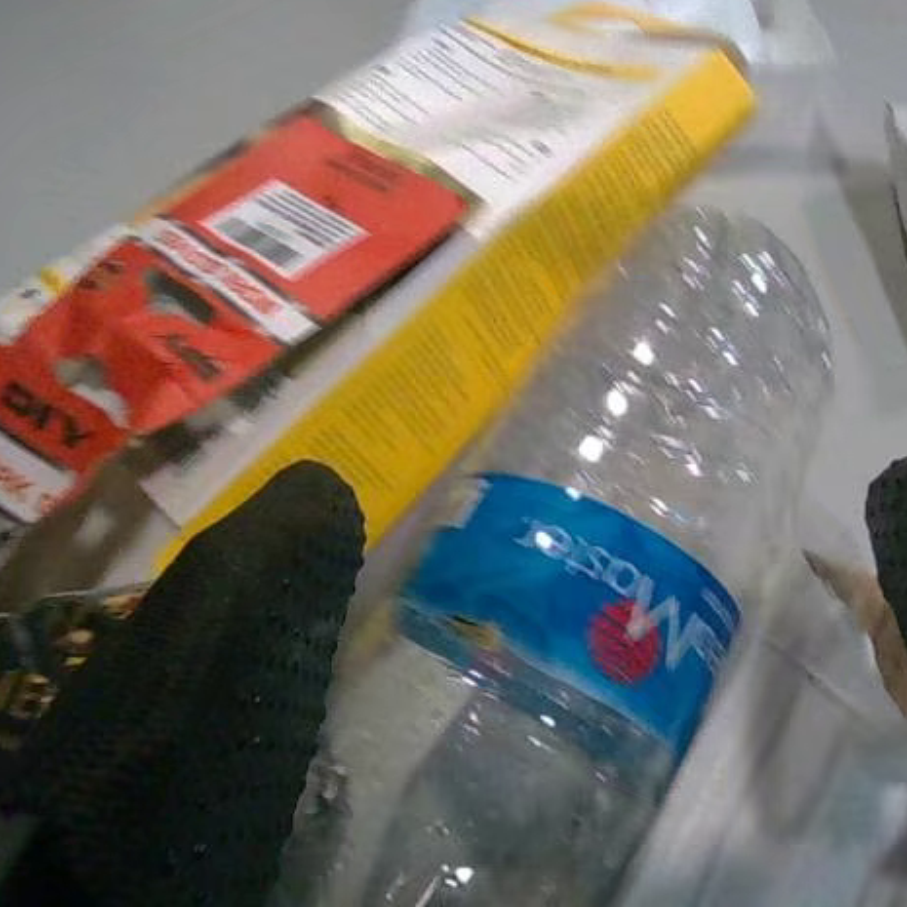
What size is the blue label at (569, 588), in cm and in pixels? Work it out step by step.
Physical size ≈ 4.0 cm
Edges: (453, 526), (716, 668)
Apparent size = √((716 − 453)² + (668 − 526)²) = 299 px
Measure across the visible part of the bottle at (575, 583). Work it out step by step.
Physical size ≈ 4.4 cm
Edges: (439, 515), (721, 657)
Apparent size = √((721 − 439)² + (657 − 515)²) = 316 px
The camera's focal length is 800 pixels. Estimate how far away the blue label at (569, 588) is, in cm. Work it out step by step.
Depth = focal length × physical size / apparent size = 800 × 4.0 / 299 = 10.7 cm
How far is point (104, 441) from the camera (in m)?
0.134
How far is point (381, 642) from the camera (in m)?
0.108
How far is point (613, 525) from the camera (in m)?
0.107
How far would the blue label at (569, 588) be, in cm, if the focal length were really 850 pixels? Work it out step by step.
Depth = focal length × physical size / apparent size = 850 × 4.0 / 299 = 11.4 cm
